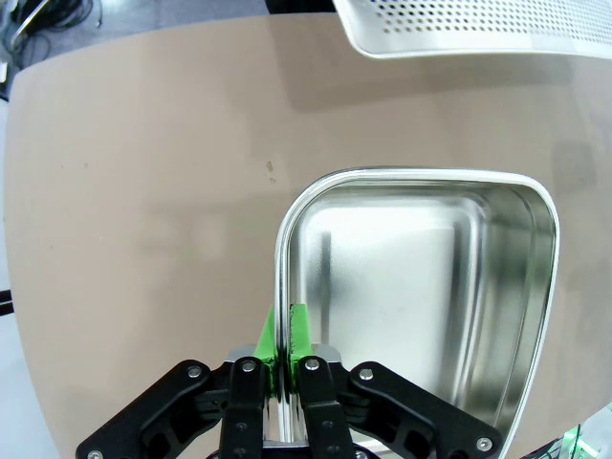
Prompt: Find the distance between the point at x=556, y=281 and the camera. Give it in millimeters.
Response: 355mm

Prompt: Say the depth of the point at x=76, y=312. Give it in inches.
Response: 12in

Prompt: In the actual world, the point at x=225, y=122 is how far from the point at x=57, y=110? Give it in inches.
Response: 8in

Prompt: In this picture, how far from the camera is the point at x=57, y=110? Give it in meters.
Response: 0.30m

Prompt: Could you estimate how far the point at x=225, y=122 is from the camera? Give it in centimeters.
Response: 32cm

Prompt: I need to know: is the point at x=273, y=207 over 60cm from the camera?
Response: no

